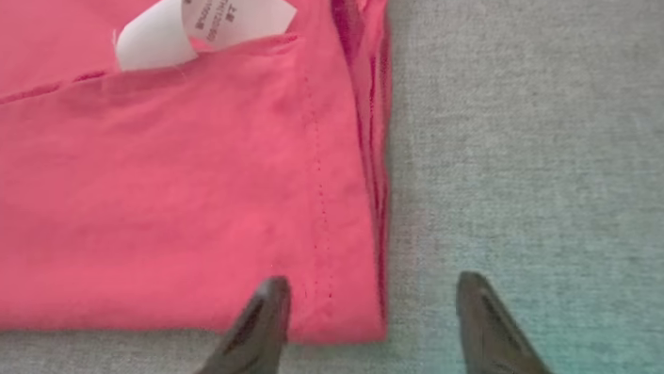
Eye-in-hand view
[request] At what distance from the camera does the surface at (520, 146) appear? Answer in a sentence.
[reply] The depth at the surface at (520, 146) is 12 cm.
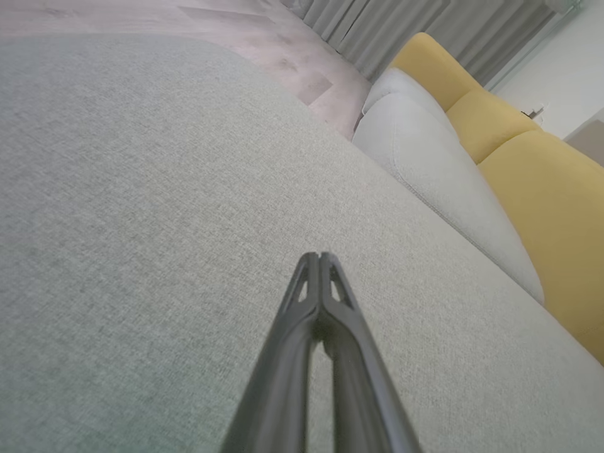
[request] At what distance from the camera does the surface at (468, 106) appear? Answer in a sentence.
[reply] The depth at the surface at (468, 106) is 218 cm.
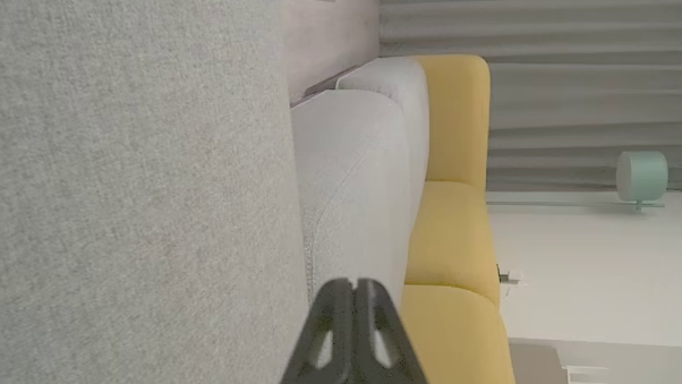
[request] At what distance from the camera does the surface at (647, 40) appear? Answer in a sentence.
[reply] The depth at the surface at (647, 40) is 339 cm.
